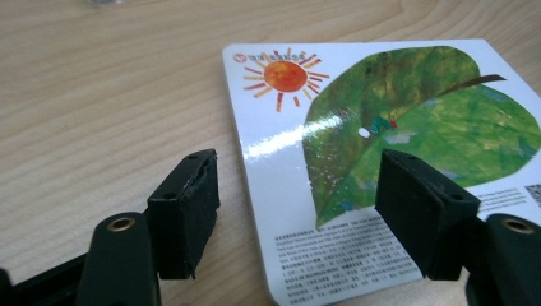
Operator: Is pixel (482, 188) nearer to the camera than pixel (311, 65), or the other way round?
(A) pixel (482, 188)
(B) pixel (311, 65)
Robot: A
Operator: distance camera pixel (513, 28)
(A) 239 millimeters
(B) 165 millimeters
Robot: A
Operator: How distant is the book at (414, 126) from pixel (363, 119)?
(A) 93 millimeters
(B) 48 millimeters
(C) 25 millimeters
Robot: C
